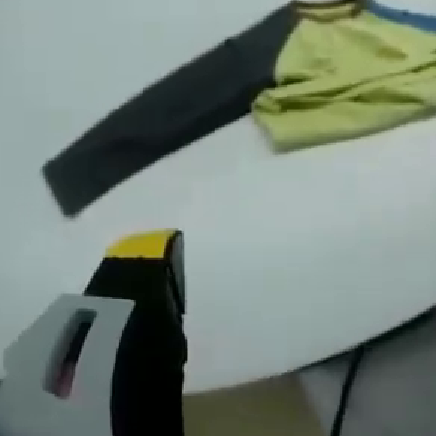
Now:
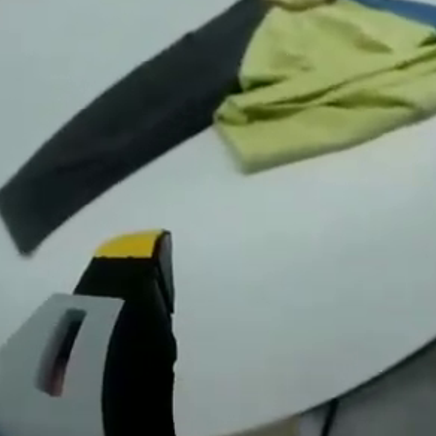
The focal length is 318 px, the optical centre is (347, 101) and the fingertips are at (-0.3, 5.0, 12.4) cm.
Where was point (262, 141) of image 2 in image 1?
[293, 127]
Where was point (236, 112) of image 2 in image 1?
[271, 102]
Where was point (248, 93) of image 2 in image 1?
[282, 87]
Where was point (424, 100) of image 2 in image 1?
out of view
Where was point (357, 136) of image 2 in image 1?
[377, 126]
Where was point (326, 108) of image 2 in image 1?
[349, 102]
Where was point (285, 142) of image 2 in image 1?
[314, 128]
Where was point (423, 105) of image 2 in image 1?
[435, 102]
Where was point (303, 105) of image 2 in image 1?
[330, 98]
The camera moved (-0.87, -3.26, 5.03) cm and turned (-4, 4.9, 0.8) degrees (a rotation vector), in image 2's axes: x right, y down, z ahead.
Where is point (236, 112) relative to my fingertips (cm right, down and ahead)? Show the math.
In image 1: (271, 102)
Lens distortion: small
Without the rotation = (271, 102) rotated by (4, -4.9, -0.8) degrees = (241, 81)
Shift in y = 81 - 112 = -31 px
Pixels from centre = 81 - 101 = -20 px
Depth = (focal length * move down - pixels from centre * move ahead) / shift = (318 * (-3.26) - (-20) * 5.03) / (-31) = (-1036.68 - (-100.6)) / (-31) = -936.08 / (-31) = 30.2 cm
Right of the camera ≈ -11.0 cm
Down from the camera ≈ 1.1 cm
From the fingertips = (right, down, depth) - fingertips = (-11.0, 1.1, 30.2) - (-0.3, 5.0, 12.4) = (-10.7, -3.9, 17.8) cm
If I closed now, would that point be between the fingertips? no
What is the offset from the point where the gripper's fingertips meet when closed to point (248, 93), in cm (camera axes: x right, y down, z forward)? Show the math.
In image 1: (282, 87)
Lens distortion: small
Without the rotation = (282, 87) rotated by (4, -4.9, -0.8) degrees = (252, 65)
Shift in y = 65 - 93 = -28 px
Pixels from centre = 65 - 101 = -36 px
Depth = (focal length * move down - pixels from centre * move ahead) / shift = (318 * (-3.26) - (-36) * 5.03) / (-28) = (-1036.68 - (-181.08)) / (-28) = -855.6 / (-28) = 30.6 cm
Right of the camera ≈ -9.9 cm
Down from the camera ≈ -0.8 cm
From the fingertips = (right, down, depth) - fingertips = (-9.9, -0.8, 30.6) - (-0.3, 5.0, 12.4) = (-9.6, -5.8, 18.2) cm
If I closed now, would that point be between the fingertips? no
